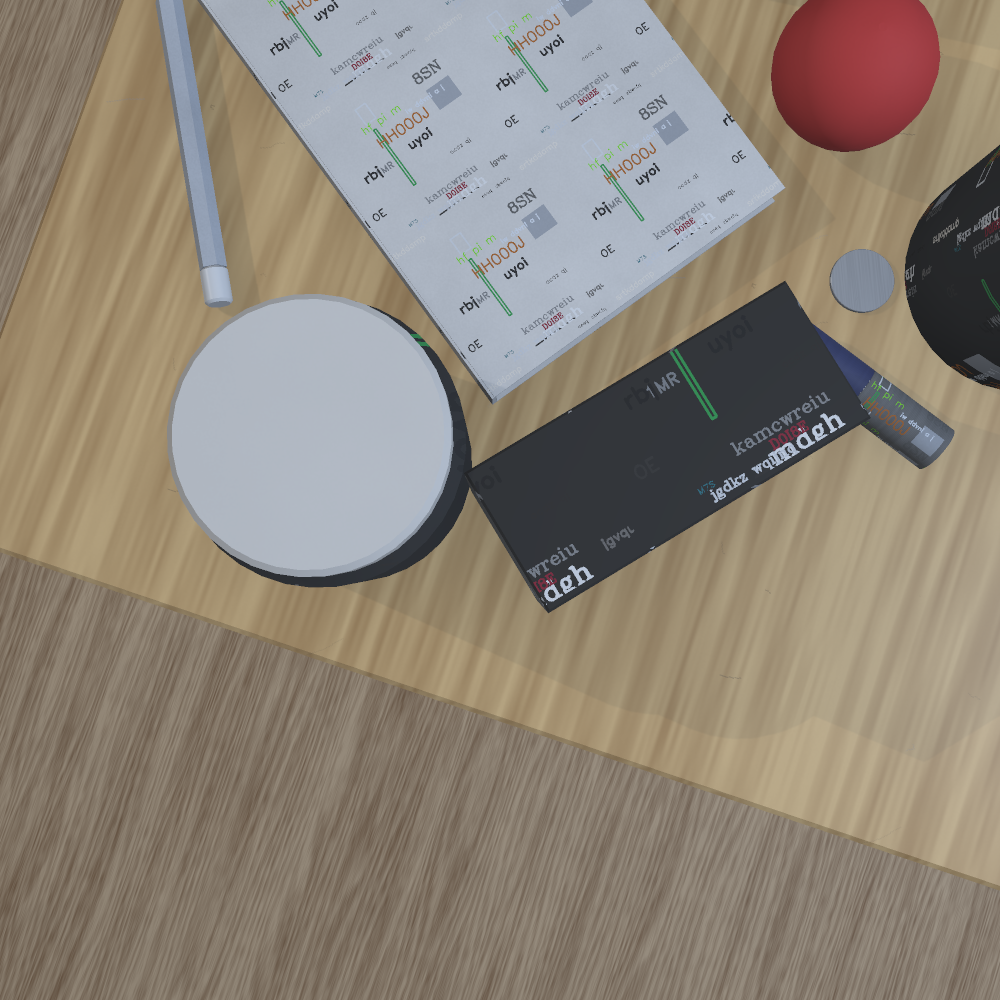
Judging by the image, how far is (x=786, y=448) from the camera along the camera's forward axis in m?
0.297

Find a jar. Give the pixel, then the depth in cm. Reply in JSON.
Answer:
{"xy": [319, 442], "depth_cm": 29.1}

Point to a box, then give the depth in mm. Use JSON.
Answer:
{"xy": [665, 447], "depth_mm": 297}

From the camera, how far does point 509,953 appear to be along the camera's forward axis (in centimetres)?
100.3

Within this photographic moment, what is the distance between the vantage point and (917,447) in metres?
0.373

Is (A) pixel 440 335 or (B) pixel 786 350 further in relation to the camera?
(A) pixel 440 335

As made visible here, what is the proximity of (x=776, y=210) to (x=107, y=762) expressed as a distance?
34.24 inches

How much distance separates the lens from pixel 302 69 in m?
0.381

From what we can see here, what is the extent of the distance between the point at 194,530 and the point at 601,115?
0.707 ft

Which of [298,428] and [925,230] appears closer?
[298,428]

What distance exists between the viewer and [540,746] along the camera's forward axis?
101.4cm

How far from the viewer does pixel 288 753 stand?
39.88 inches

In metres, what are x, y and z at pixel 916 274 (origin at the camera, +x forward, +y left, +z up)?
(0.376, -0.151, 0.082)

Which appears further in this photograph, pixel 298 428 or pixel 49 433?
pixel 49 433

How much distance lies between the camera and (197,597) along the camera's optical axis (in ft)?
1.266

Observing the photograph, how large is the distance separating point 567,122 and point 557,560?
7.01 inches

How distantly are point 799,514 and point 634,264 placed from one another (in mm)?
112

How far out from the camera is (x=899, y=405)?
372mm

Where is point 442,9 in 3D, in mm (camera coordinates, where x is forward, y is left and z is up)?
(382, 21, 181)
